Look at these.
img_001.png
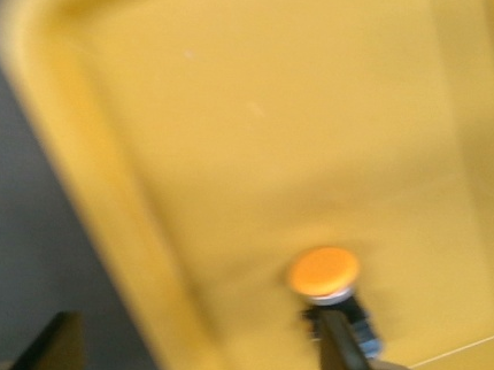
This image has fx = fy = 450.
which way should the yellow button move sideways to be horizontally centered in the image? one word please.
left
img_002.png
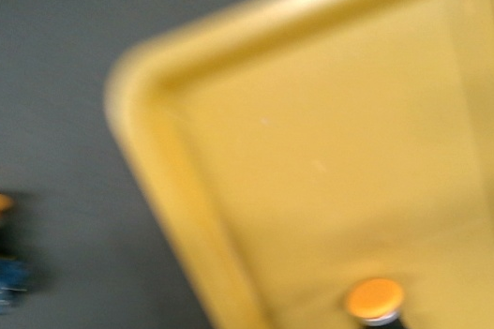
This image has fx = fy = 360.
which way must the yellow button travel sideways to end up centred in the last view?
left
